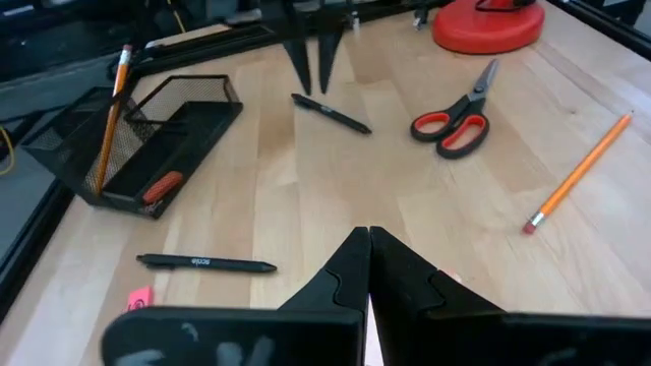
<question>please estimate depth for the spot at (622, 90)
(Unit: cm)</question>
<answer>35.3 cm.</answer>
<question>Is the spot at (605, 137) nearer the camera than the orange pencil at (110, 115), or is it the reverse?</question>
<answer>The spot at (605, 137).</answer>
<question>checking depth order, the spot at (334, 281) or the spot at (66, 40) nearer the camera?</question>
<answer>The spot at (334, 281).</answer>
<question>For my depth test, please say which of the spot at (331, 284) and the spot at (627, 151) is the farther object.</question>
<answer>The spot at (627, 151).</answer>
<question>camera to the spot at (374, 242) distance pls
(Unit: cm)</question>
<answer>9.2 cm.</answer>
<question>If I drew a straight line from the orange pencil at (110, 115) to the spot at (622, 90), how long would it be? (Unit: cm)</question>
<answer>56.2 cm.</answer>
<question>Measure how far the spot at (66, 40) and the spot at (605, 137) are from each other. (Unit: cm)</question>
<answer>383.8 cm.</answer>
